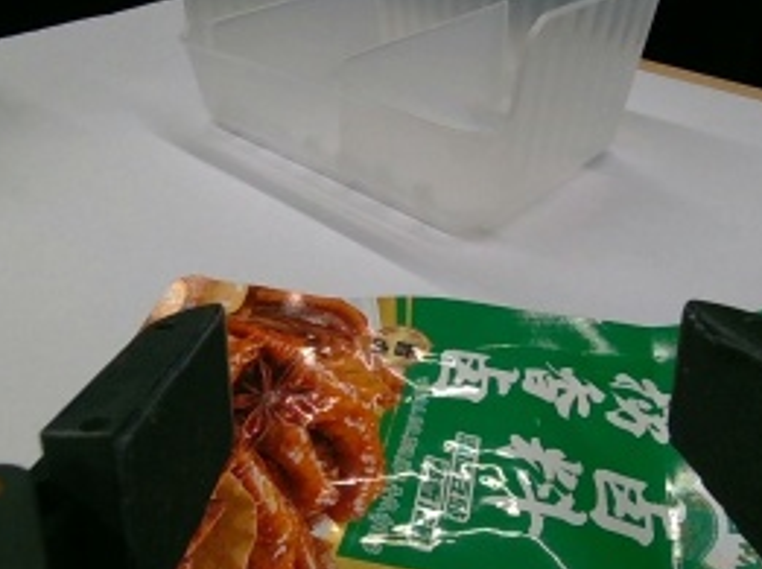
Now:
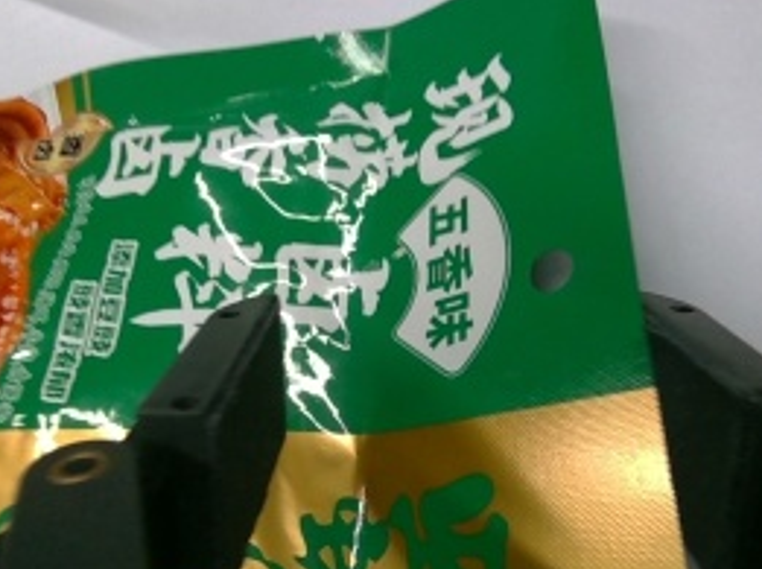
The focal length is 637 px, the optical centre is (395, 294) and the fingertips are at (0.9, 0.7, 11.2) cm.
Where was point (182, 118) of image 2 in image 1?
[494, 352]
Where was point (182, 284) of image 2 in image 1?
[524, 480]
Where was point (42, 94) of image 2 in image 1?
[363, 303]
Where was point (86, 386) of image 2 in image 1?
[447, 542]
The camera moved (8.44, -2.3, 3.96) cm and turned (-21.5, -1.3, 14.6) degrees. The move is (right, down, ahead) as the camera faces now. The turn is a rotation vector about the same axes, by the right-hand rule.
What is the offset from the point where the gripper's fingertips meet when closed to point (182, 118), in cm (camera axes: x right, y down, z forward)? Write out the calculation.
Match in image 1: (494, 352)
Lens distortion: small
Corrected for the turn = (494, 352) rotated by (21.5, 1.3, -14.6) degrees = (494, 79)
Disparity in x = 494 - 182 = 312 px
Pixels from centre = 494 - 395 = 99 px
Depth = (focal length * move right - pixels from centre * move ahead) / disparity = (637 * 8.44 - 99 * 3.96) / 312 = (5376.28 - 392.04) / 312 = 4984.24 / 312 = 16.0 cm
Right of the camera = (x - centre x) * depth / focal length = (182 - 395) * 16.0 / 637 = -5.4 cm
Down from the camera = (y - centre y) * depth / focal length = (118 - 294) * 16.0 / 637 = -4.4 cm
From the fingertips = (right, down, depth) - fingertips = (-5.4, -4.4, 16.0) - (0.9, 0.7, 11.2) = (-6.3, -5.1, 4.8) cm
Between the fingers? no
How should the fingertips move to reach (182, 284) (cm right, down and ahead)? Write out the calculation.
Match in image 1: (524, 480)
Lens distortion: small
Corrected for the turn = (524, 480) rotated by (21.5, 1.3, -14.6) degrees = (547, 199)
Disparity in x = 547 - 182 = 365 px
Pixels from centre = 547 - 395 = 152 px
Depth = (focal length * move right - pixels from centre * move ahead) / disparity = (637 * 8.44 - 152 * 3.96) / 365 = (5376.28 - 601.92) / 365 = 4774.36 / 365 = 13.1 cm
Right of the camera = (x - centre x) * depth / focal length = (182 - 395) * 13.1 / 637 = -4.4 cm
Down from the camera = (y - centre y) * depth / focal length = (284 - 294) * 13.1 / 637 = -0.2 cm
From the fingertips = (right, down, depth) - fingertips = (-4.4, -0.2, 13.1) - (0.9, 0.7, 11.2) = (-5.3, -0.9, 1.9) cm
Between the fingers? no
